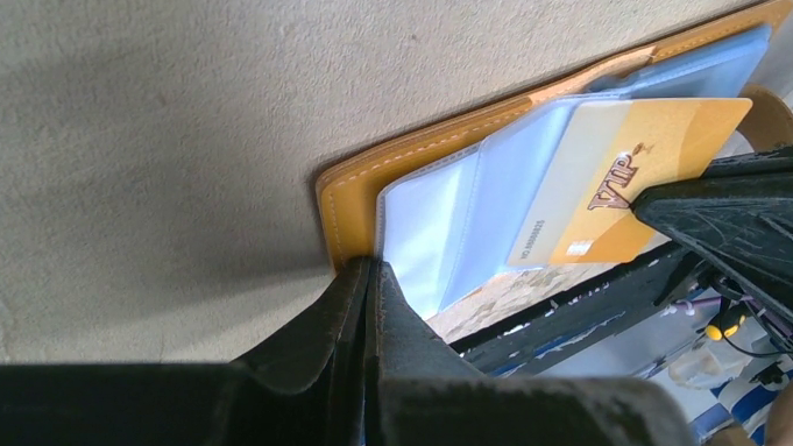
Report the depth value at the tan-orange card holder @ column 352, row 184. I need it in centimetres.
Answer:
11.8cm
what's the side-to-side gap from the fingers to the tan-orange card holder @ column 352, row 184
I need it in centimetres.
Answer:
0.2cm to the left
